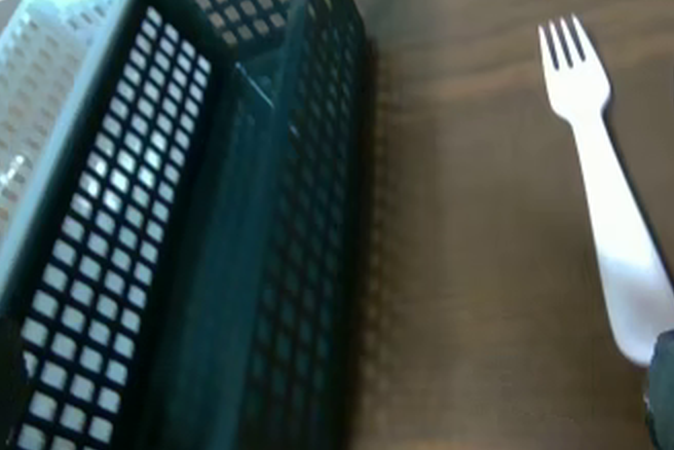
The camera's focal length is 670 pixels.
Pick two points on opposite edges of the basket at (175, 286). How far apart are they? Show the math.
True size ~ 14.6 cm
Edge pixels: (25, 197), (356, 204)
Size in the image = sqrt((356 - 25)**2 + (204 - 197)**2) = 331 px
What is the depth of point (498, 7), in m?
0.36
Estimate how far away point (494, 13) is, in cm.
35.9
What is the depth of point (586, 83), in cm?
29.8
